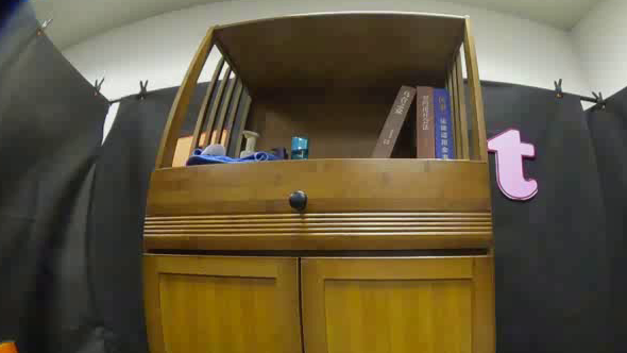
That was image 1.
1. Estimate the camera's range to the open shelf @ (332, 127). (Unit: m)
1.034
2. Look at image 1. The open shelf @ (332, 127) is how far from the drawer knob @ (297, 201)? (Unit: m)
0.587
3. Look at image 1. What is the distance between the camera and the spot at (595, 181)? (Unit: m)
0.984
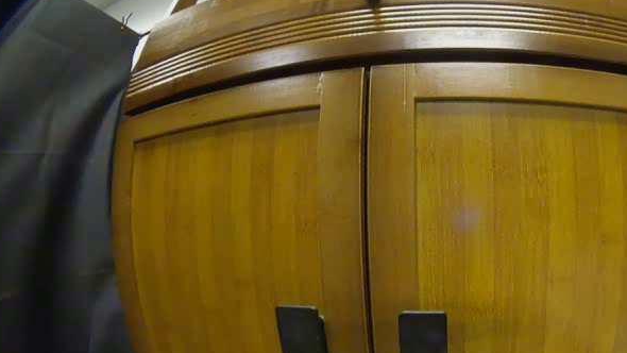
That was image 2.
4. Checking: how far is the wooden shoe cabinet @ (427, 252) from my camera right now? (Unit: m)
0.214
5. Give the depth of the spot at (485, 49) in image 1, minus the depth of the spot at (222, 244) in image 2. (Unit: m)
1.745
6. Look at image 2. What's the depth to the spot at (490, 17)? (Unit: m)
0.221
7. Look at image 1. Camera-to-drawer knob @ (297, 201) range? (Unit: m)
0.490
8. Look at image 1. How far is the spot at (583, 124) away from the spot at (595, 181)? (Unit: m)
0.309
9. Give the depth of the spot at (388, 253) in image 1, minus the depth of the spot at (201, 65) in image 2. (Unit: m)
0.165
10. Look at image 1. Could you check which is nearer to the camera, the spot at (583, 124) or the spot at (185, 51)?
spot at (583, 124)
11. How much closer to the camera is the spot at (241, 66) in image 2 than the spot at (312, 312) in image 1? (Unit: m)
0.163
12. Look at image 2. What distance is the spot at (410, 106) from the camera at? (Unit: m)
0.231
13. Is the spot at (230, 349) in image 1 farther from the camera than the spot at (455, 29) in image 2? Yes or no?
Yes
